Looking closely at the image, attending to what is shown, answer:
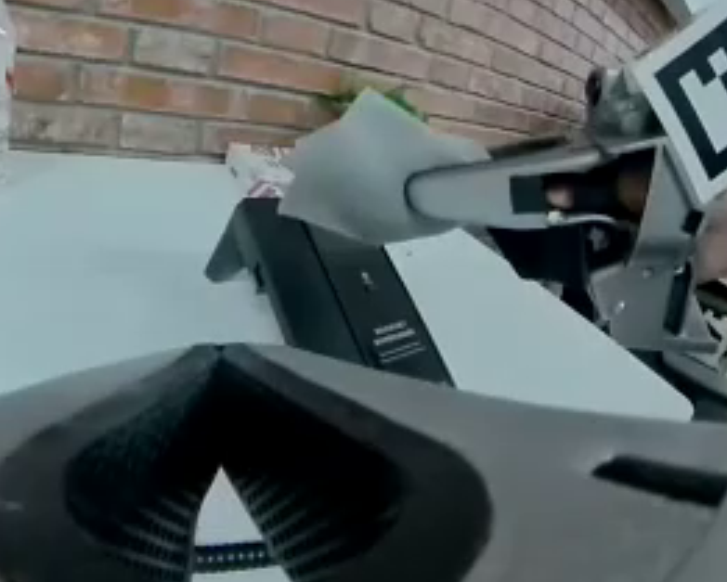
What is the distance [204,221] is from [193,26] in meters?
0.26

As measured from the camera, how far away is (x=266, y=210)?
0.998ft

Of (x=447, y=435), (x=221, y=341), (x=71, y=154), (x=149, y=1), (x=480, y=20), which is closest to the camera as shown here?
(x=447, y=435)

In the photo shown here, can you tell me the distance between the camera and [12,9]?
280mm

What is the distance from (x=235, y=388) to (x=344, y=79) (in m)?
0.64

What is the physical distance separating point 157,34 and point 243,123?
0.625 feet

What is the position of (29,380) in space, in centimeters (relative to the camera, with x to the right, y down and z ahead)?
(-19.3, 7.0, 21.3)

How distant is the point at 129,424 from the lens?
0.223ft

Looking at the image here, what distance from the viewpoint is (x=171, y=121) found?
0.50 metres

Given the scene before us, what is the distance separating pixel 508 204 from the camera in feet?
0.71

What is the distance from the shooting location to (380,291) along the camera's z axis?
33.4 centimetres

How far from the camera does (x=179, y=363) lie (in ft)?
0.33

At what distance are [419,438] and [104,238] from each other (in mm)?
373

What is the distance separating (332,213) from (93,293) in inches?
7.79

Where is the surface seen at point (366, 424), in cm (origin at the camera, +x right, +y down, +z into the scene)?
(0.1, 2.3, 7.6)

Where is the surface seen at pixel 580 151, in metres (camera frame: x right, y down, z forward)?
(0.105, -0.058, 0.197)

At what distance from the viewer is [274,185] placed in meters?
0.50

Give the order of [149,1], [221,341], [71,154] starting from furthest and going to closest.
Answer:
[71,154] → [149,1] → [221,341]

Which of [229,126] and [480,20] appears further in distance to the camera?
[480,20]

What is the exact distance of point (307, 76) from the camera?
58.5cm

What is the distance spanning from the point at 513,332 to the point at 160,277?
0.37 meters

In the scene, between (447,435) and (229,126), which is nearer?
(447,435)

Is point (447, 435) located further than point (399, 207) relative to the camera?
No
